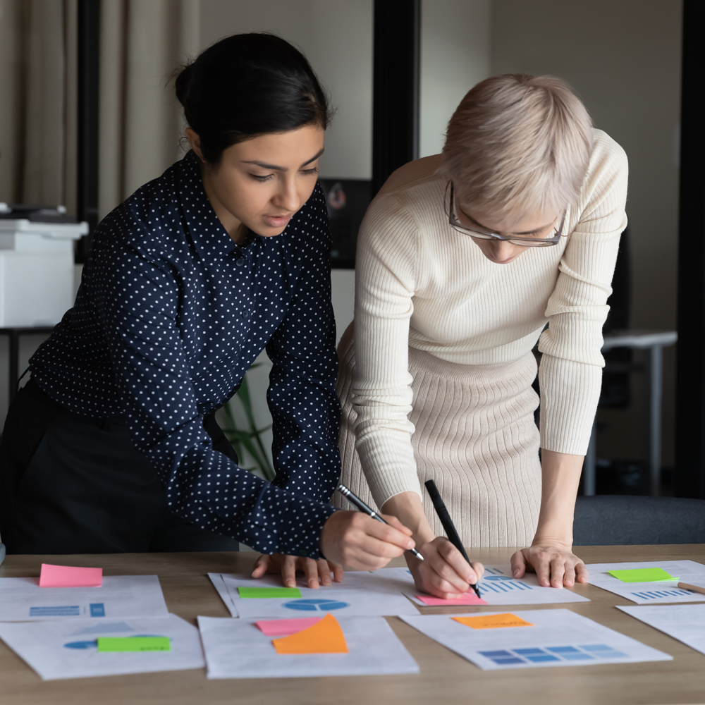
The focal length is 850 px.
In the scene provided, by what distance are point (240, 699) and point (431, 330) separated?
0.79 meters

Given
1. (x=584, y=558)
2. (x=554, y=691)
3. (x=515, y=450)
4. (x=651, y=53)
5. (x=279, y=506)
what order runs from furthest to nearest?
(x=651, y=53) → (x=515, y=450) → (x=584, y=558) → (x=279, y=506) → (x=554, y=691)

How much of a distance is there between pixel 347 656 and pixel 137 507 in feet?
2.08

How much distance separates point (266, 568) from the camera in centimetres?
121

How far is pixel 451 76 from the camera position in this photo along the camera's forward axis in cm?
311

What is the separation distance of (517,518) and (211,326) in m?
0.71

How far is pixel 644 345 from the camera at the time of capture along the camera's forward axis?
283 centimetres

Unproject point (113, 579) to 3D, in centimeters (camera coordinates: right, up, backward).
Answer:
(-33, -31, -117)

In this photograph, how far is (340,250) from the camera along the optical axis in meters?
3.29

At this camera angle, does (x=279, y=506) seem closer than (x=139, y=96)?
Yes

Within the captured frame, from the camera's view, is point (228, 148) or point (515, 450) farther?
point (515, 450)

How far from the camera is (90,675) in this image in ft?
2.77

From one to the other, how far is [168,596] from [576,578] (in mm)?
583

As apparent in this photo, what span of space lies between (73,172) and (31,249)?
692mm

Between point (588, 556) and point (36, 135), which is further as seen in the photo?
point (36, 135)

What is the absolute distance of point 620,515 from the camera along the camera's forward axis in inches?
67.6

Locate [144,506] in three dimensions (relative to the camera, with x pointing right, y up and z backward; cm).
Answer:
(-35, -26, -143)

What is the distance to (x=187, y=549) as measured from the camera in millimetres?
1479

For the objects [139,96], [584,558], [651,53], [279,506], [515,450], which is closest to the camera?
[279,506]

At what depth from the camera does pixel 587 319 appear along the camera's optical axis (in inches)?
53.9

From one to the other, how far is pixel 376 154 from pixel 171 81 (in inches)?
68.5

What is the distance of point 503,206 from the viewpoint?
114 cm

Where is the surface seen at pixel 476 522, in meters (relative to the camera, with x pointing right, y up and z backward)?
(0.24, -0.32, -1.61)
